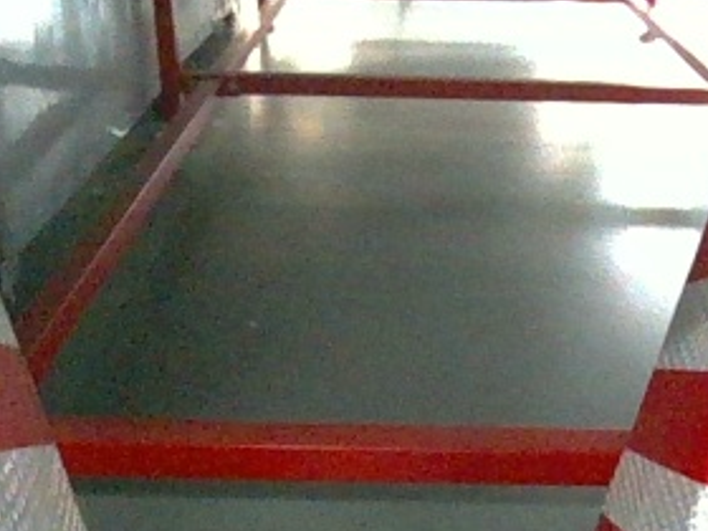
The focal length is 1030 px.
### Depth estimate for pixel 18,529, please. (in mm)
505 millimeters.

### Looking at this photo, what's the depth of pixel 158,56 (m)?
2.086 meters.

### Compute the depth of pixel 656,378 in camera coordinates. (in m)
0.627 meters.

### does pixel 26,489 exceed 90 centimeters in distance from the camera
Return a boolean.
False

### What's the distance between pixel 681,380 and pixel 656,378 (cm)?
4.0 centimeters.

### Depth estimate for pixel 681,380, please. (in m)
0.588 meters.

